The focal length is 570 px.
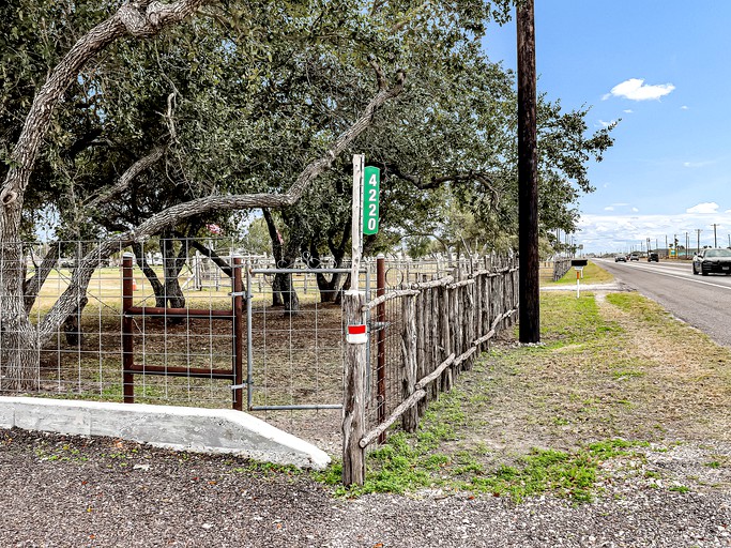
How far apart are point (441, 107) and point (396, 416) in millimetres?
9594

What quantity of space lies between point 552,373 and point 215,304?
12523 millimetres

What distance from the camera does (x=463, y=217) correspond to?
4542 centimetres

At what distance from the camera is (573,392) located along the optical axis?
708 centimetres

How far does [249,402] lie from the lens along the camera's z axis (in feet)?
20.4

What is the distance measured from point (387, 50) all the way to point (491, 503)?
25.1 feet

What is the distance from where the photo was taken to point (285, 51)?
1095 cm

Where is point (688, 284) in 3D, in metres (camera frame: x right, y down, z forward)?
(14.52, 0.46, 25.65)

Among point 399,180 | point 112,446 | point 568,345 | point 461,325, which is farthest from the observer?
point 399,180

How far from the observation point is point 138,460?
15.8 ft

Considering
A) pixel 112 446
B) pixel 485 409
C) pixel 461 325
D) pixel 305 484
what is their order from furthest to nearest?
pixel 461 325 → pixel 485 409 → pixel 112 446 → pixel 305 484

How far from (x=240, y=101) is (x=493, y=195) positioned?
267 inches

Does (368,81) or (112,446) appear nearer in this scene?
(112,446)

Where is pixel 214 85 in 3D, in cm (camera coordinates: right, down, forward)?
(-269, -336, 1002)

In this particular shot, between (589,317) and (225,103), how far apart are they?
10.1 metres

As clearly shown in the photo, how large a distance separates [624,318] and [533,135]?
5953mm

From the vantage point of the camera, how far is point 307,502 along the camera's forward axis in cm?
396

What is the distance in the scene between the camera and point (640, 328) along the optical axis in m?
12.2

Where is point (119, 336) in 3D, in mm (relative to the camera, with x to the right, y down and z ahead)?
(-6058, 1539, 13810)

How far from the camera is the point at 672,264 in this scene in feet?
202

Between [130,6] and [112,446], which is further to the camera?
[130,6]

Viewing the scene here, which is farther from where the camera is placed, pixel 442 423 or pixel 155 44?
pixel 155 44

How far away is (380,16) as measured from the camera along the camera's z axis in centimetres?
1022
